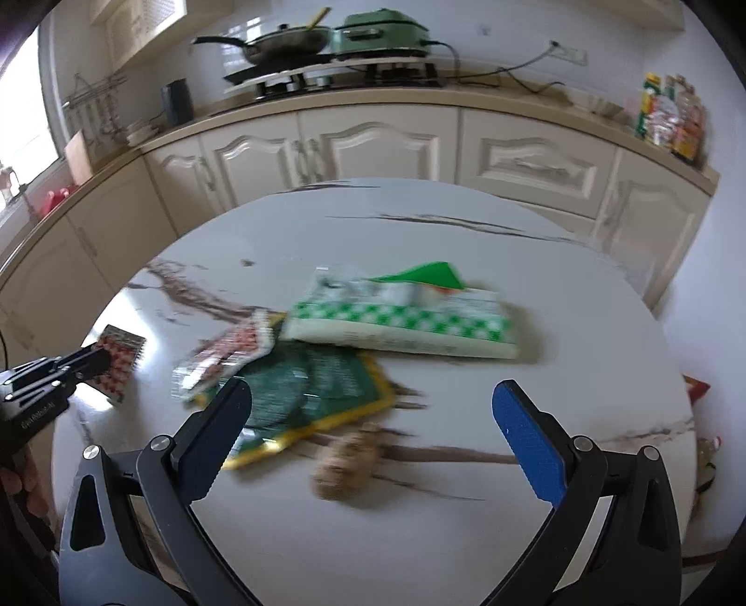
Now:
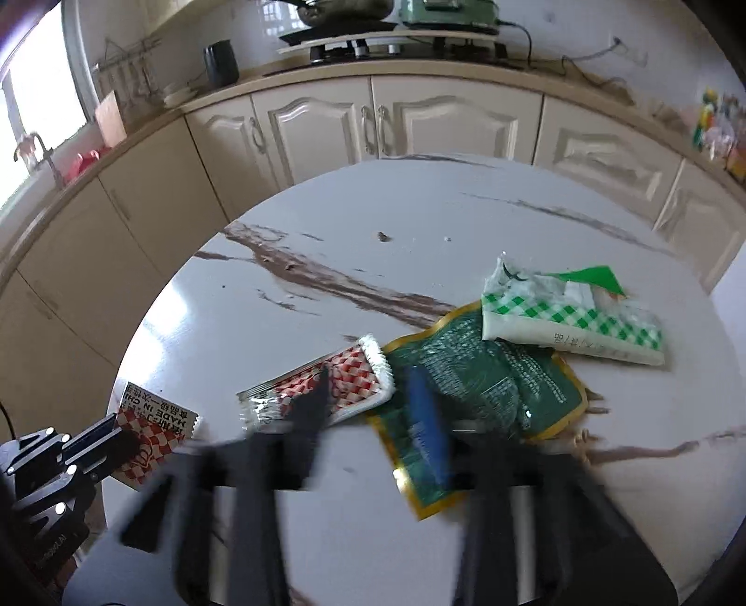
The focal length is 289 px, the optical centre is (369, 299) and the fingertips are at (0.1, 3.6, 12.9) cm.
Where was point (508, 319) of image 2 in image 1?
[307, 322]
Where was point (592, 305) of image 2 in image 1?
[406, 302]
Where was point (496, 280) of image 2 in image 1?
[310, 290]
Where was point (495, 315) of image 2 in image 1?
[297, 320]
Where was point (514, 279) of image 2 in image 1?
[327, 288]
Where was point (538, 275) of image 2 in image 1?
[354, 281]
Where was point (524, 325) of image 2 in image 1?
[320, 326]
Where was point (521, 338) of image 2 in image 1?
[316, 338]
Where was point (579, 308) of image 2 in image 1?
[383, 306]
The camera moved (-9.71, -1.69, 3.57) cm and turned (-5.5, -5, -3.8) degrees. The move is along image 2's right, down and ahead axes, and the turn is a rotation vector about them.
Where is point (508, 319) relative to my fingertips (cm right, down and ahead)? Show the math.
Match in image 1: (307, 322)
Lens distortion: too large to triangulate
Depth by eye ≈ 14.0 cm
Right of the camera ≈ 7.3 cm
Down from the camera ≈ 1.0 cm
Offset = (right, down, depth) - fingertips = (7.3, 1.0, 14.0) - (0.1, 3.6, 12.9) = (7.2, -2.6, 1.1) cm
Between the fingers? no
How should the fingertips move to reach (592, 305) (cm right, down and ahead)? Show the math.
Match in image 1: (406, 302)
Lens distortion: too large to triangulate
Depth by eye ≈ 13.5 cm
Right of the camera ≈ 13.4 cm
Down from the camera ≈ 0.3 cm
Offset = (right, down, depth) - fingertips = (13.4, 0.3, 13.5) - (0.1, 3.6, 12.9) = (13.3, -3.3, 0.6) cm
Between the fingers? no
